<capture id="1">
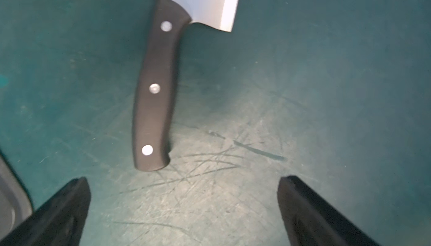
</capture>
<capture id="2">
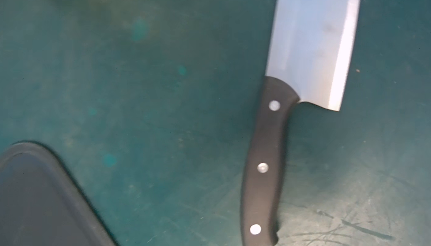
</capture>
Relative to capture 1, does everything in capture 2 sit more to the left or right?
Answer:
Right
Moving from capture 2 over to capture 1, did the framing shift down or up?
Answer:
Down
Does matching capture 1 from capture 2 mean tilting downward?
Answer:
Yes
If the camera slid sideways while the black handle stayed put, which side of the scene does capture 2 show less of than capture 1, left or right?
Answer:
Right
